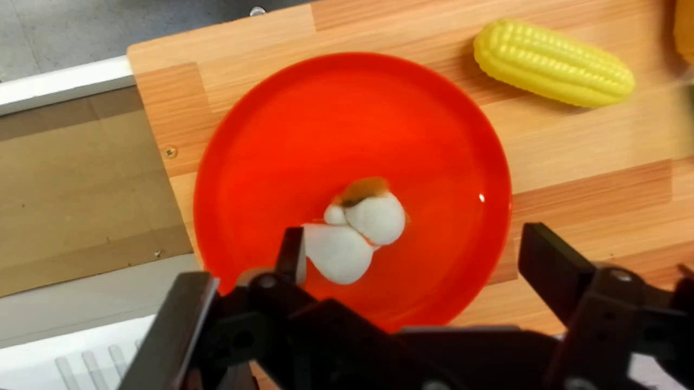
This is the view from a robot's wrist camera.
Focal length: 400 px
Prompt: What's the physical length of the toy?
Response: Maybe 6.5 cm.

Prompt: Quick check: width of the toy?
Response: Somewhere near 4.0 cm.

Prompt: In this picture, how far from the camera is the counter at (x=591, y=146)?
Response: It's roughly 26.4 cm from the lens.

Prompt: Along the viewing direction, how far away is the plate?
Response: That's 25.2 cm.

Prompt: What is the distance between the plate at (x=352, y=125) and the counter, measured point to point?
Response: I get 15.9 cm.

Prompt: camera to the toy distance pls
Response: That's 23.8 cm.

